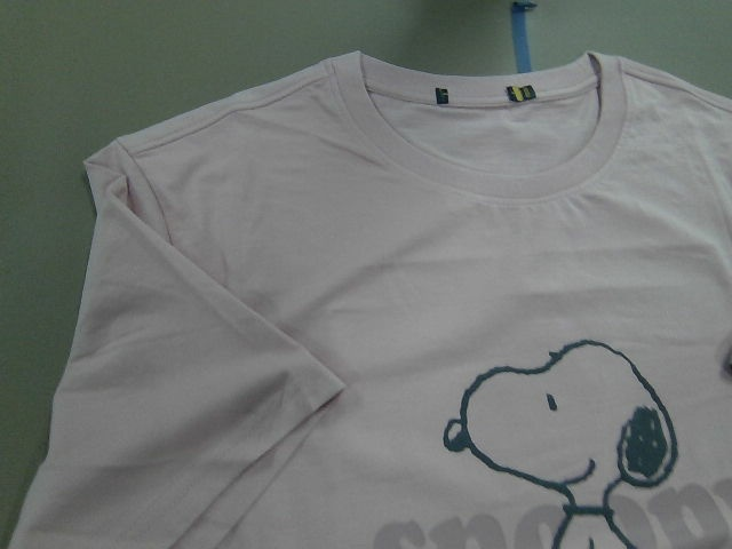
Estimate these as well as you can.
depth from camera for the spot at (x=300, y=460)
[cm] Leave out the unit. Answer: 25.1
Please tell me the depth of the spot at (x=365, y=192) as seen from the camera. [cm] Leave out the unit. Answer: 30.5
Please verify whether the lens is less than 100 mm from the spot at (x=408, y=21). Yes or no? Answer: No.
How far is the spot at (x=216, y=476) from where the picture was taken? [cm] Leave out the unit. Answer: 24.5
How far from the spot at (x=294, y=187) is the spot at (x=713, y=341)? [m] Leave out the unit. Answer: 0.251
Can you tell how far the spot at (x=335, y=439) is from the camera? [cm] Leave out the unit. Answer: 25.6
